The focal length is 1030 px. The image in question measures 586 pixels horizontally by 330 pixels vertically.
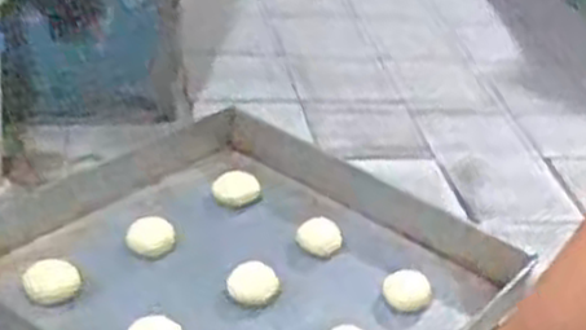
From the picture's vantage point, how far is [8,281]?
3.652 ft

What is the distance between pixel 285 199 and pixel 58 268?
0.30 meters

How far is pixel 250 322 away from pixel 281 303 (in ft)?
0.15

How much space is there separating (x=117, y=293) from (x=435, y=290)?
1.135ft

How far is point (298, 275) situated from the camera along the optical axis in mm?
1151

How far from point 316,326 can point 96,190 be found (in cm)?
50.0

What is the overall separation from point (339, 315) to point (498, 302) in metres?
0.18

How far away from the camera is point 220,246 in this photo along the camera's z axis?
3.999ft

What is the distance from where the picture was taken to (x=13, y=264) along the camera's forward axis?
1.13 m

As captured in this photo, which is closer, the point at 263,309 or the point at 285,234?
the point at 263,309

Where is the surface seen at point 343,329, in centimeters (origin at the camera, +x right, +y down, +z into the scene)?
(5.1, 16.6, 104.1)

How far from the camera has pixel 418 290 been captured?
3.664 feet

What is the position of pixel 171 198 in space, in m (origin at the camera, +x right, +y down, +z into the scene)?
(-0.139, 0.039, 1.203)

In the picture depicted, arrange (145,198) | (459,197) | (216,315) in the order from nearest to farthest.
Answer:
(216,315) < (145,198) < (459,197)

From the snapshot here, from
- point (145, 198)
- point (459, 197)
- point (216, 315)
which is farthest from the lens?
point (459, 197)

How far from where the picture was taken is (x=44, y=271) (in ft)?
3.52

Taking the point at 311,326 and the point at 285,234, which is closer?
the point at 311,326

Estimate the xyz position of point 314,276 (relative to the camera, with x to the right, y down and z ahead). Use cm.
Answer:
(2.5, 12.4, 115.3)

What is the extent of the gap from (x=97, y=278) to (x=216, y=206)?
0.17 meters

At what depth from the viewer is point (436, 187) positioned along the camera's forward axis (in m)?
2.21

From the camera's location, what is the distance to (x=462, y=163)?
217.0 centimetres

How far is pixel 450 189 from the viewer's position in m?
2.20

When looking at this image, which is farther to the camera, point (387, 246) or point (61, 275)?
point (387, 246)
